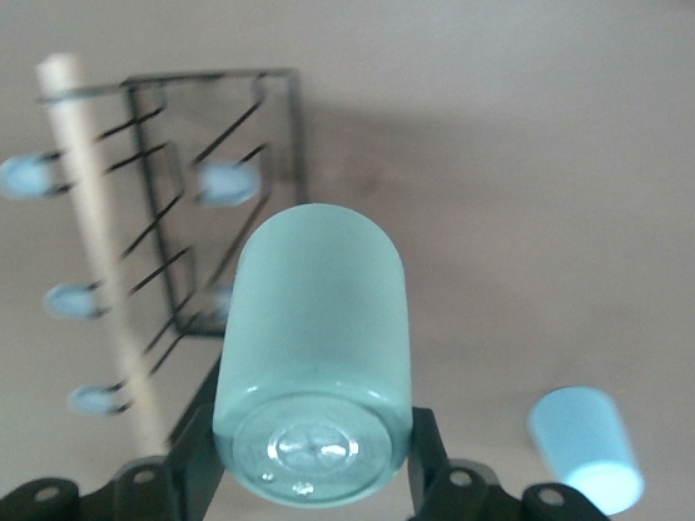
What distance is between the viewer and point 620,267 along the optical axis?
0.385 meters

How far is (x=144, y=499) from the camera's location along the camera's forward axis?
0.351 ft

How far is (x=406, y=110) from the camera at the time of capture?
0.357 m

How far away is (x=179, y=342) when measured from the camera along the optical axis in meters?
0.465

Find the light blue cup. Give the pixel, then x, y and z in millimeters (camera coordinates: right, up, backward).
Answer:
(586, 448), at (189, -149, -380)

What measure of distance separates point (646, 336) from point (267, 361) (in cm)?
38.9

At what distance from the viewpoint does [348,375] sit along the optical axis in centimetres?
13.2

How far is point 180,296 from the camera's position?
0.444 m

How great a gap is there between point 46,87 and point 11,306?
22.2cm

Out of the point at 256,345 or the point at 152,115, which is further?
the point at 152,115

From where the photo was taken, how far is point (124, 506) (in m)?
0.105

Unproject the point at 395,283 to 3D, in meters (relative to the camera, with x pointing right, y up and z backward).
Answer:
(0.018, -0.009, -0.180)

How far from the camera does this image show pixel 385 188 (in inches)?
15.04

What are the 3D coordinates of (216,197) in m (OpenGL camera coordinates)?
(-0.067, 0.032, -0.247)

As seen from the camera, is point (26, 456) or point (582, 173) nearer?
point (582, 173)

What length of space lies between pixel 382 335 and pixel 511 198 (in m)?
0.261

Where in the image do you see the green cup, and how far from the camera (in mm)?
(313, 328), 143 mm

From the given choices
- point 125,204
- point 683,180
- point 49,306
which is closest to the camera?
point 683,180

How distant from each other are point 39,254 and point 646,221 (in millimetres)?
520
